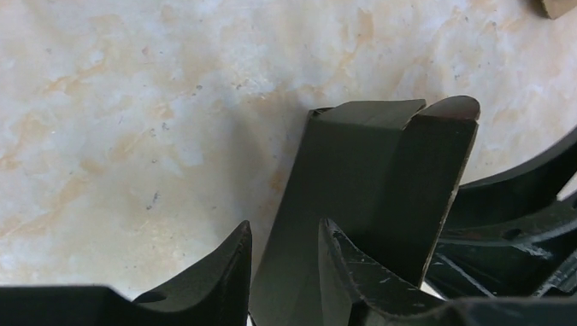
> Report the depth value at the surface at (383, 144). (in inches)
5.9 inches
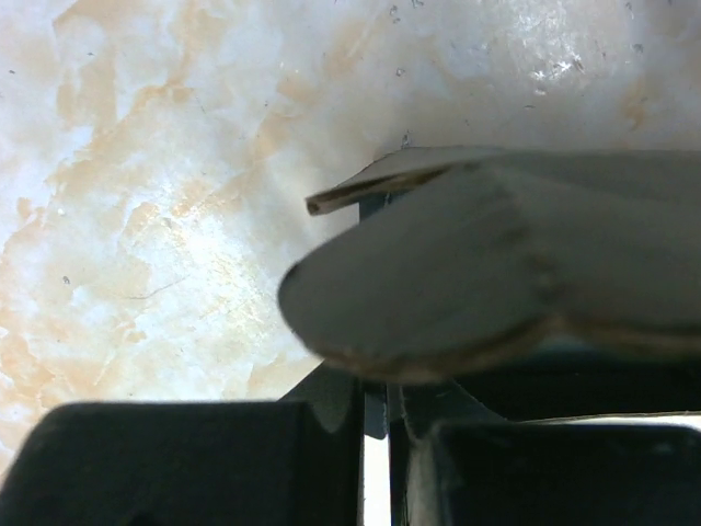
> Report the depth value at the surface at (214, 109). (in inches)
5.6 inches
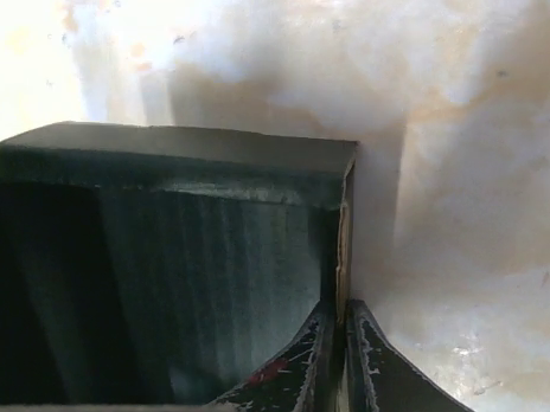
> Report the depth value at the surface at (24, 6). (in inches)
6.9 inches
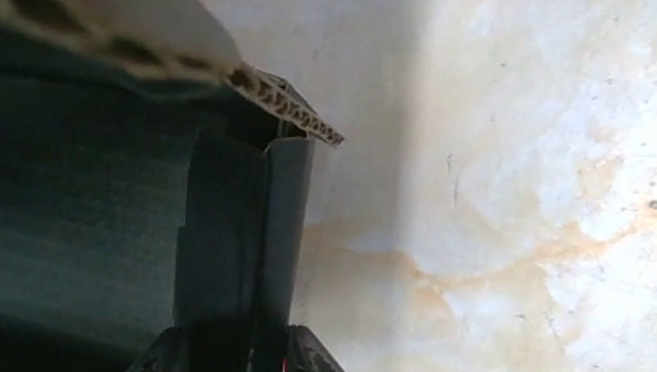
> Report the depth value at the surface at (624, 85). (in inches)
5.3 inches
